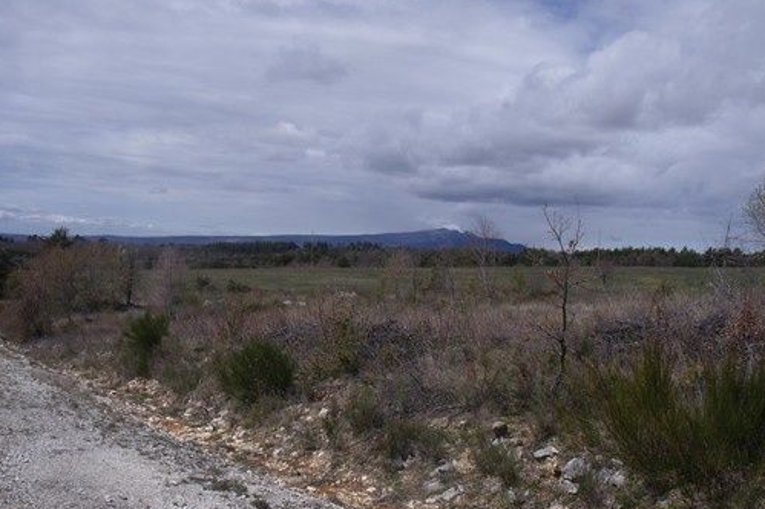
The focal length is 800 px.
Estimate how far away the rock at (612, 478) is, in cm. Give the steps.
Edge pixels: (598, 475), (626, 480)
True span ≈ 29.5 cm
Span in pixels = √((626 - 598)² + (480 - 475)²) = 28 px
Depth = focal length · true span / span in pixels = 800 · 29.5 / 28 = 842.9 cm
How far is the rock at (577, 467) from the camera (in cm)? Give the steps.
Edge pixels: (564, 479), (585, 459)
True span ≈ 30.8 cm
Span in pixels = √((585 - 564)² + (479 - 459)²) = 29 px
Depth = focal length · true span / span in pixels = 800 · 30.8 / 29 = 849.7 cm
